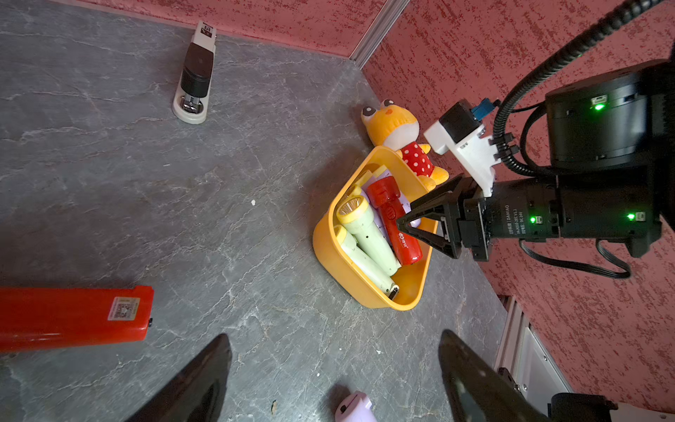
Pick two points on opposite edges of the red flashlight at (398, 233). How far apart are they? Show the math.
Physical size ≈ 12.1 cm
Edge pixels: (379, 180), (409, 264)
Apparent size = sqrt((409 - 379)^2 + (264 - 180)^2) = 89 px
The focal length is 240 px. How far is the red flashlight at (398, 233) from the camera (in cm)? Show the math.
Depth = focal length * physical size / apparent size = 240 * 12.1 / 89 = 32.6 cm
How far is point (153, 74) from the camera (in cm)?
29.6
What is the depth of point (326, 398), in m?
0.256
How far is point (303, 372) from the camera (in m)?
0.253
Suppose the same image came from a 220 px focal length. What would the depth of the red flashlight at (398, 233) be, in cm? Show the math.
Depth = focal length * physical size / apparent size = 220 * 12.1 / 89 = 29.9 cm
